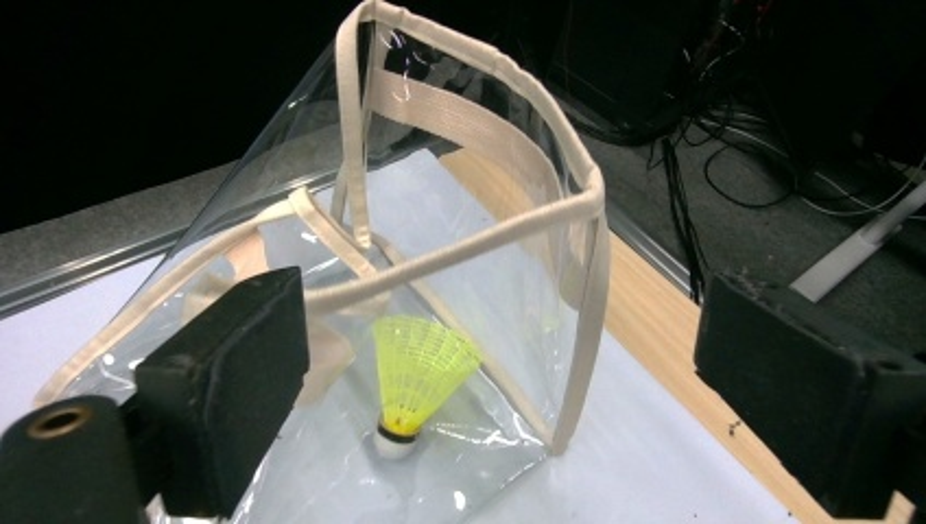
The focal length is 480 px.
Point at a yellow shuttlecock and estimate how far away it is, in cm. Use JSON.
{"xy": [429, 359], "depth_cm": 26.3}
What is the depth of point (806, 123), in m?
1.385
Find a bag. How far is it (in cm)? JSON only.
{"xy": [413, 186], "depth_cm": 43.9}
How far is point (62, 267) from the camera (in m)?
1.089
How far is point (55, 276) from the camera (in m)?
1.091
